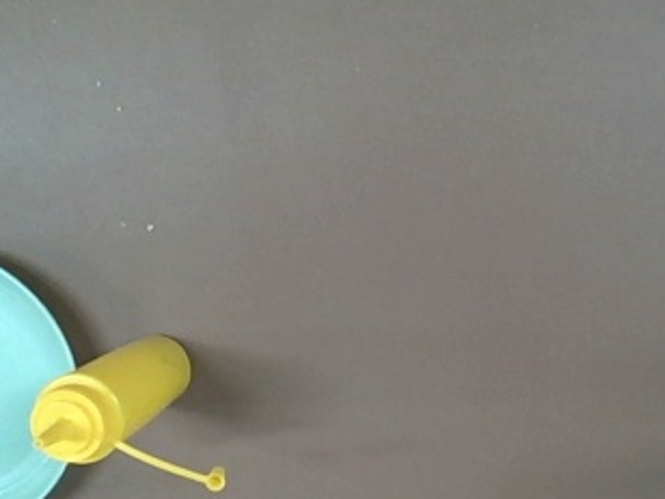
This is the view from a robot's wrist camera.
How far do you reckon pixel x=141, y=243 is from pixel x=227, y=212, in cm? Digits only.
Answer:
6.1
What's the depth to pixel x=186, y=290, in cm? Digits only.
Answer:
56.0
Report the point-to-point distance between pixel x=435, y=255 and pixel x=171, y=368. Answer in cm. Digits only.
Answer:
18.1
For this image, determine the depth of pixel x=171, y=368. Answer in cm. Digits only.
Answer:
52.1
How far from the camera would you say pixel x=14, y=31 is, in cm? Digits only.
Answer:
56.0
distance pixel x=14, y=31 and pixel x=204, y=72
Answer in cm. Digits only.
Answer:
12.3
From this vantage point, how far off is pixel x=141, y=243, in cm? Digits only.
Answer:
56.1
